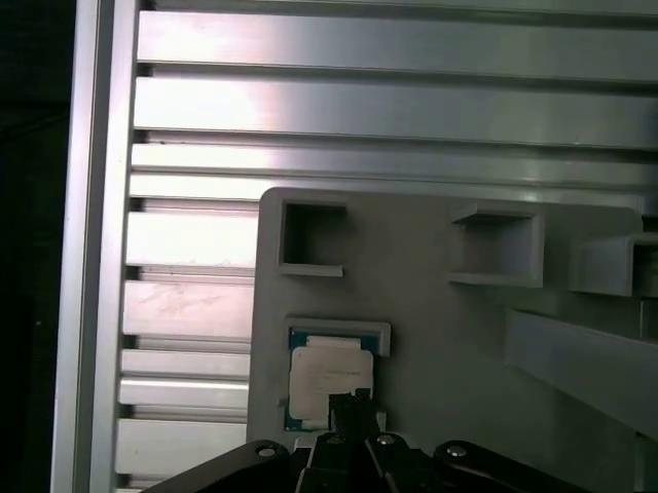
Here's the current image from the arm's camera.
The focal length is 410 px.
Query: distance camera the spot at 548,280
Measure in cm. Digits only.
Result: 22.8
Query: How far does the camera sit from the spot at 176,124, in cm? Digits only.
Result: 23.7
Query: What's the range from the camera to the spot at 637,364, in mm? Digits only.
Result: 130
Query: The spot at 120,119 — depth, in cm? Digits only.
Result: 23.8
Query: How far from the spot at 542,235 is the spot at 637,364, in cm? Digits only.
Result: 7.3
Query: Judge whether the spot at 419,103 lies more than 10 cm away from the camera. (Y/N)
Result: Y
